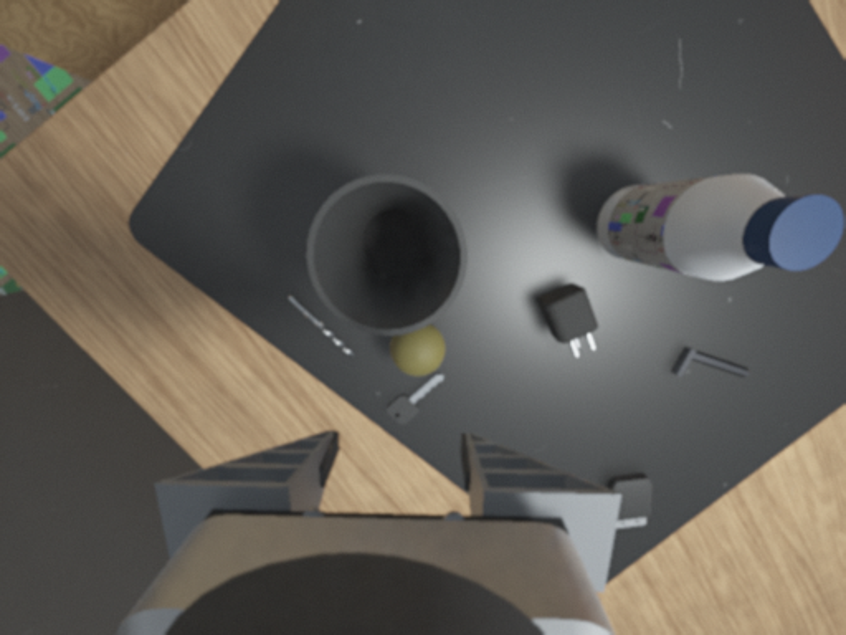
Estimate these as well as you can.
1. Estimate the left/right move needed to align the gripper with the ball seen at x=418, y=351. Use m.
0.004 to the right
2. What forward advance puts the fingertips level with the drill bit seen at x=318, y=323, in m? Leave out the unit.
0.137
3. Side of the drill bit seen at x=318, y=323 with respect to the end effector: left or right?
left
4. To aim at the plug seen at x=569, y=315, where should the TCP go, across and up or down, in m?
0.108 to the right / 0.018 up
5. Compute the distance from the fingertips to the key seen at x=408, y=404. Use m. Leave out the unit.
0.156
